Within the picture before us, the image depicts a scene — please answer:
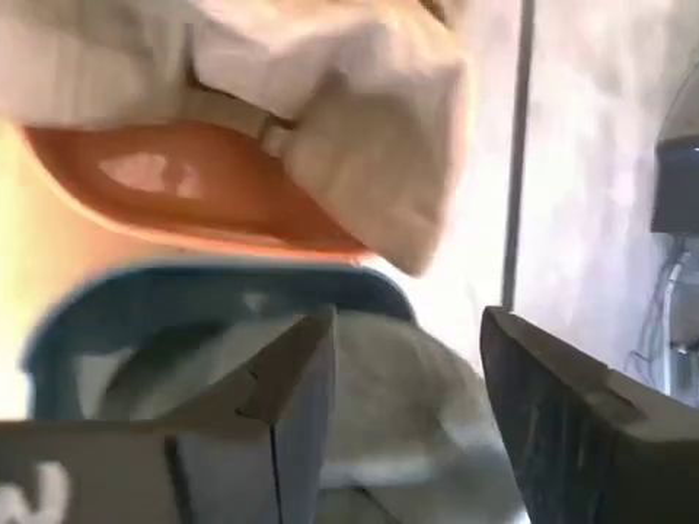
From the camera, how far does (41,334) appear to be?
0.568 ft

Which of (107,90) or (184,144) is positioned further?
(184,144)

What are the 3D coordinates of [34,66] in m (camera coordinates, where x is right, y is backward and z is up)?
(-0.102, -0.154, 0.063)

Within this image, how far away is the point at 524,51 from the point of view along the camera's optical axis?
5.867 ft

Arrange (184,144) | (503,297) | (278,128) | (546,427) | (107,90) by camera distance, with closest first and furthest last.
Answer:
(546,427) → (107,90) → (278,128) → (184,144) → (503,297)

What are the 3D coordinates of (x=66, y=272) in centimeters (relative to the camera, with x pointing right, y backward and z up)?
(-16.2, -27.4, -0.6)

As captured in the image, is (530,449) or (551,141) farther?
(551,141)

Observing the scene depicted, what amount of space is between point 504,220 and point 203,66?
1.73 meters

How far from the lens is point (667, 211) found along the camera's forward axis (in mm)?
2334

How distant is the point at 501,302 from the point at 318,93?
174.3 cm

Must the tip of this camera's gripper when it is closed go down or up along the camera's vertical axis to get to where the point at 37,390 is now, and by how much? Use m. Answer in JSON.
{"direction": "down", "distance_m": 0.033}

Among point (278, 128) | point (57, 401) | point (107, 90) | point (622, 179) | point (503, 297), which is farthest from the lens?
point (622, 179)

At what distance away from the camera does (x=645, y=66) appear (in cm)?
226.5

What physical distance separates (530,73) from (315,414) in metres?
2.01

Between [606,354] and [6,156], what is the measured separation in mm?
2511

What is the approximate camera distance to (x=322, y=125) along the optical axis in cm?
22.3

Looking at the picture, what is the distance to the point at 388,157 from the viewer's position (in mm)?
209

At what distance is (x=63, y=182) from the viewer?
0.19m

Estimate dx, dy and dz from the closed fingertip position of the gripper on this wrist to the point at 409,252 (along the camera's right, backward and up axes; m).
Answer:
(0.015, -0.112, 0.023)

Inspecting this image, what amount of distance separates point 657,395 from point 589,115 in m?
2.31

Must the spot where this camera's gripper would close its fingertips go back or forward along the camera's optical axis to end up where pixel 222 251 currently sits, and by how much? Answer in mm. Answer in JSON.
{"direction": "forward", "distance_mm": 100}

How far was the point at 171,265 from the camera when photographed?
0.674ft

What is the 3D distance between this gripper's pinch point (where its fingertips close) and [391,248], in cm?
12.0

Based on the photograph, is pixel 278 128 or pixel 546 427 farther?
pixel 278 128

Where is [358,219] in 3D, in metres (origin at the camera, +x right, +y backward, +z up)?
(0.005, -0.233, 0.021)

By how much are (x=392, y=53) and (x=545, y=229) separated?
1.94m

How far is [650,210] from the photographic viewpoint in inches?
93.50
